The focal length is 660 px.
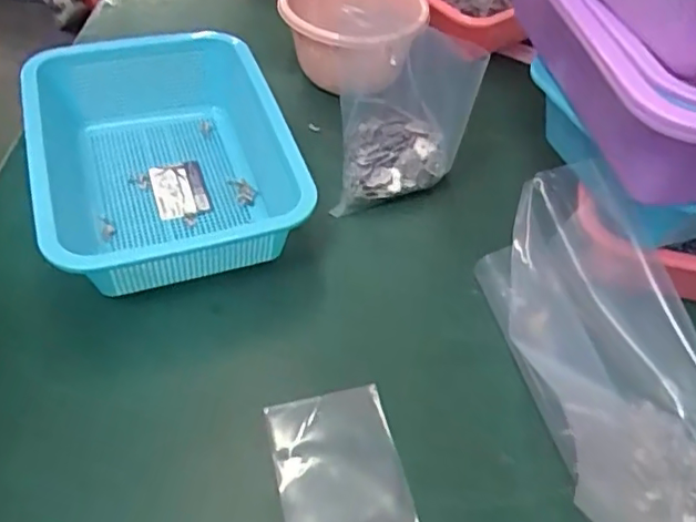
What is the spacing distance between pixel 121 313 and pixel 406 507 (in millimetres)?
247

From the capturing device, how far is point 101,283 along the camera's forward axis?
0.492m

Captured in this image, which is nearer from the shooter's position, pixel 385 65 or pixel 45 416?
pixel 45 416

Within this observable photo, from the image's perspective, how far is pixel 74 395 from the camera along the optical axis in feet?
1.479

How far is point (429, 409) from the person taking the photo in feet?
1.571

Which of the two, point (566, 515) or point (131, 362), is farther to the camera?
point (131, 362)

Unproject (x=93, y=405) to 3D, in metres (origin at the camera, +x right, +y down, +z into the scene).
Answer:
(-0.167, 0.095, 0.449)

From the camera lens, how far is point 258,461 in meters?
0.437

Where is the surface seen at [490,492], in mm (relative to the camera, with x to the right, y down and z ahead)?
(93, 150, 434)

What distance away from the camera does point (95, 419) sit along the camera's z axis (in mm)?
443

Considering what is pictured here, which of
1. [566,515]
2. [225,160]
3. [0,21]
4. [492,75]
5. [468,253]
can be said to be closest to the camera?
[566,515]

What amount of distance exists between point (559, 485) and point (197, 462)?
0.768 ft

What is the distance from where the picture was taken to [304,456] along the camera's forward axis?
44.4 centimetres

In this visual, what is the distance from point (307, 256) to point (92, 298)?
16.6 cm

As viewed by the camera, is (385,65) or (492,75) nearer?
(385,65)

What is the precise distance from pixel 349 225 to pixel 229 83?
17.5cm

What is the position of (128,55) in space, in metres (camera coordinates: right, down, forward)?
(-0.199, -0.185, 0.602)

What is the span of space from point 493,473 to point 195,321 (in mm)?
239

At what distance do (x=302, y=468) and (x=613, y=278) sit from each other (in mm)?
260

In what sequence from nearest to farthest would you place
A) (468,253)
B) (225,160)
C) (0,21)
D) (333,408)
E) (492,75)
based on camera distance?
1. (333,408)
2. (468,253)
3. (225,160)
4. (492,75)
5. (0,21)

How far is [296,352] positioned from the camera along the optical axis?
498mm

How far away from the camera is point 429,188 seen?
0.605 metres

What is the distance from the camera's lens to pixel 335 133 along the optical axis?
2.132 feet
